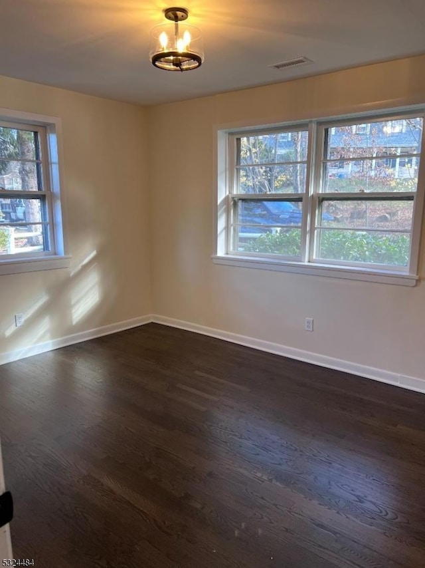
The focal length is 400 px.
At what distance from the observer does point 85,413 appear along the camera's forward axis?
113 inches

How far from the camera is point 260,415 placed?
2883mm

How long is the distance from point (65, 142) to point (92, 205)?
68 cm

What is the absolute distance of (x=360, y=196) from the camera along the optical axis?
11.5ft

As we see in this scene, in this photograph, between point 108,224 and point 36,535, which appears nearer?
point 36,535

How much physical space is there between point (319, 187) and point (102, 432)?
2.74 meters

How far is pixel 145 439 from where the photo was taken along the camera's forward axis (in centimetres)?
257

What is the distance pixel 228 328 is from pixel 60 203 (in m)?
2.18

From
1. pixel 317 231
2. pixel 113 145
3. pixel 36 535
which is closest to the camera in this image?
pixel 36 535

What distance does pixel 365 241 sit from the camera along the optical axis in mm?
3525

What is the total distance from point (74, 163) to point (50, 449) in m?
2.83

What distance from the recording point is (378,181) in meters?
3.40

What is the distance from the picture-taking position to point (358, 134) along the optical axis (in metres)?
3.46

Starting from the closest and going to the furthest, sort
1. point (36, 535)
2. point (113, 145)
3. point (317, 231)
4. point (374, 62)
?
point (36, 535), point (374, 62), point (317, 231), point (113, 145)

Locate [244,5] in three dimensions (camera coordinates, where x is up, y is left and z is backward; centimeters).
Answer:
(151, -18, -220)

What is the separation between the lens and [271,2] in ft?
7.06

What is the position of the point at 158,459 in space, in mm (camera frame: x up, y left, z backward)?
(-1029, 317, -2363)

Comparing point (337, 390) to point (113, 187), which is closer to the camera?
point (337, 390)

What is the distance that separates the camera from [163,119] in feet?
15.1

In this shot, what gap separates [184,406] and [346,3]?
2.70 meters

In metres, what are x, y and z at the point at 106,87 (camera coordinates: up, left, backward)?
(1.86, 1.00, -3.82)

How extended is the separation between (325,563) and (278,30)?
286 cm

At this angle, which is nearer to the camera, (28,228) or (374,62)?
(374,62)
